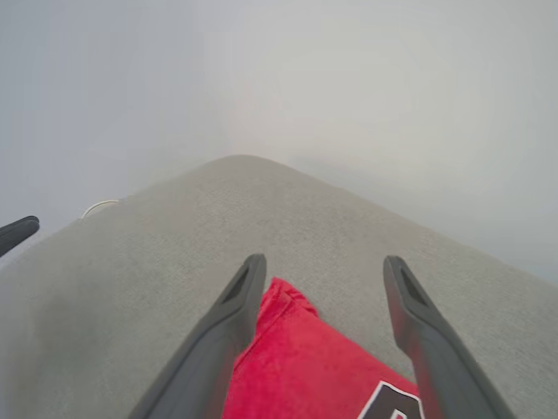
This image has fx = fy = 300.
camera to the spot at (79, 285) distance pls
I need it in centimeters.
43.2 cm
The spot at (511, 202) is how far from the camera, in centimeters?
45.6 cm
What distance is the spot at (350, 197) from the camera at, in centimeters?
49.9 cm
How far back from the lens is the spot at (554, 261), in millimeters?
440 mm
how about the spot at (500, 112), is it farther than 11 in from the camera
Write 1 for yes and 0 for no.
1
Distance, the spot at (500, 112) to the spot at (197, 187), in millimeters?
522 mm
